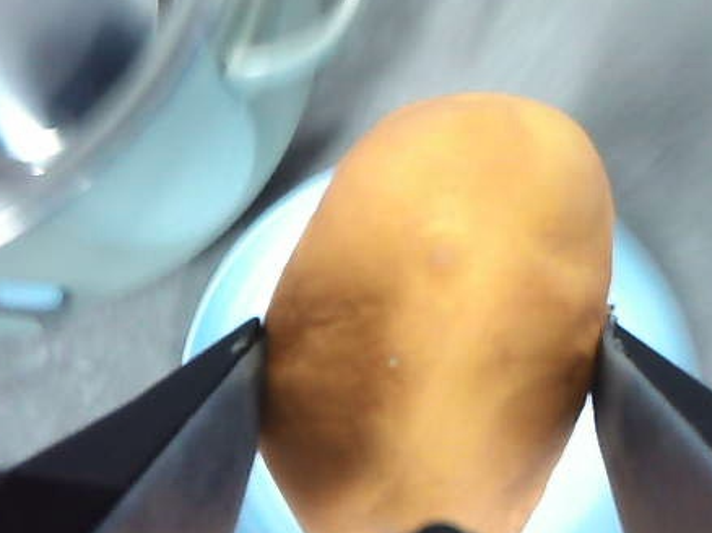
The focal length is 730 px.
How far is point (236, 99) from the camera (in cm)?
23.4
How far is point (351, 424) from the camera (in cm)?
10.7
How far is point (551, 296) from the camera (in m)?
0.111
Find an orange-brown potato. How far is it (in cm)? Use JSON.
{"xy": [439, 311], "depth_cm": 10.6}
